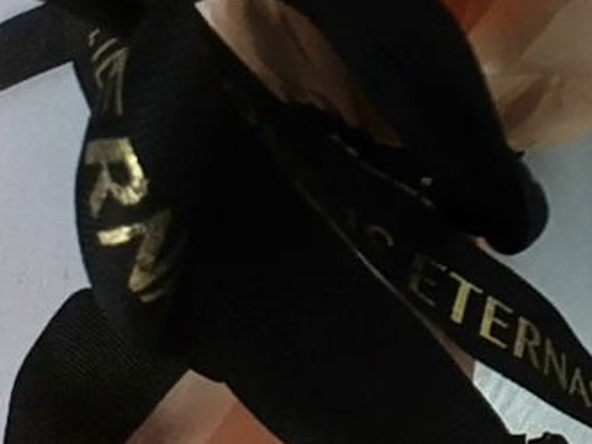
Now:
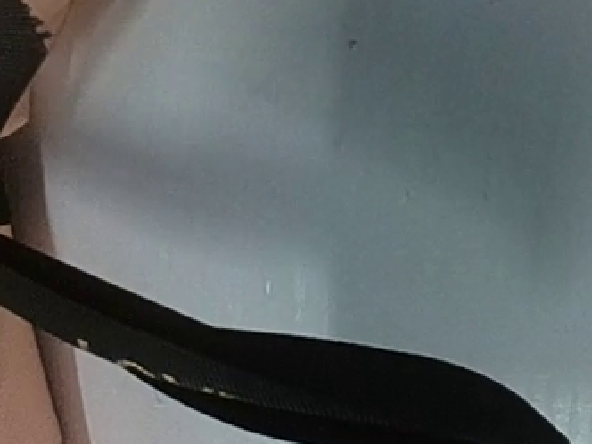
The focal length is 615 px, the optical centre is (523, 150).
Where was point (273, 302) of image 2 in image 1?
out of view
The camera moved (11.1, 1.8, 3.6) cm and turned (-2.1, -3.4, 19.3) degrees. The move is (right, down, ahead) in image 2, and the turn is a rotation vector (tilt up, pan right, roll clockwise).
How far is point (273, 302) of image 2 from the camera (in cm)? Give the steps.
In image 1: out of view, so can't triangulate
Estimated depth ≈ 12.1 cm
